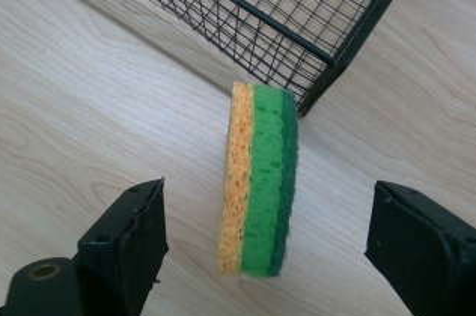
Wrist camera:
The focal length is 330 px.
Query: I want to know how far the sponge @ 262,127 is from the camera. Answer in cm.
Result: I'd estimate 12.4 centimetres.
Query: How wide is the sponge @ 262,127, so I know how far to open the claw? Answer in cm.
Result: About 2.5 centimetres across.
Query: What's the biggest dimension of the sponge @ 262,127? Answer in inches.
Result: I make the sponge @ 262,127 about 2.9 inches.
